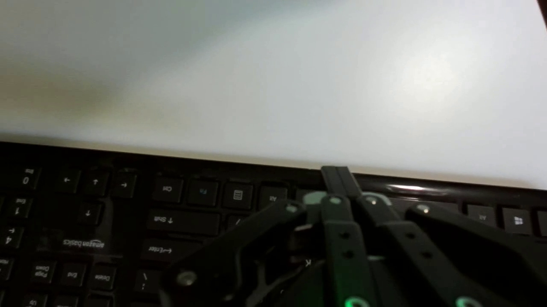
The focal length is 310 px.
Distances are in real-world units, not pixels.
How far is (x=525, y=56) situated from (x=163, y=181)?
0.298m

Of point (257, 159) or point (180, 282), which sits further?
point (257, 159)

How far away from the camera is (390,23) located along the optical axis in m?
0.260

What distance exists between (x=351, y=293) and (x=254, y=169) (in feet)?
0.507

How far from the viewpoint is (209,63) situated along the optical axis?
0.251 m

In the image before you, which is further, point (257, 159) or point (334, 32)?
point (334, 32)

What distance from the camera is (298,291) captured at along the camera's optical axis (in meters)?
0.083

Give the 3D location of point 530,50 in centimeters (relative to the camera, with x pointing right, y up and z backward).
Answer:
(20.7, 8.5, -25.6)

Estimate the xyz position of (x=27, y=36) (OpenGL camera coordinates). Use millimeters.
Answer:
(-201, 97, -254)

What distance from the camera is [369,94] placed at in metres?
0.247

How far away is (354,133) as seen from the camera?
0.787 feet

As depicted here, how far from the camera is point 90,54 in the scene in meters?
0.252

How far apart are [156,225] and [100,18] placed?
18.0 centimetres

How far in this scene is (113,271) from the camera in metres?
0.197

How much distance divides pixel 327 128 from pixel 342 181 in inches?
3.89

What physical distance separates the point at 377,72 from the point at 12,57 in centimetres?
29.2

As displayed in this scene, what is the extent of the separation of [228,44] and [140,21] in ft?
0.249

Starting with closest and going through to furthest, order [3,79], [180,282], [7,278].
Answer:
[180,282] → [7,278] → [3,79]

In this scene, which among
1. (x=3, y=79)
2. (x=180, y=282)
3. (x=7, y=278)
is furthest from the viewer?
(x=3, y=79)

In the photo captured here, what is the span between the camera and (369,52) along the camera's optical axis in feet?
0.835

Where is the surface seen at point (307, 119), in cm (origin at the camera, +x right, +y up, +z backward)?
(2.4, 2.8, -24.2)

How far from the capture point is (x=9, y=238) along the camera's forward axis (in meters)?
0.202

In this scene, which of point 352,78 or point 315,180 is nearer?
point 315,180
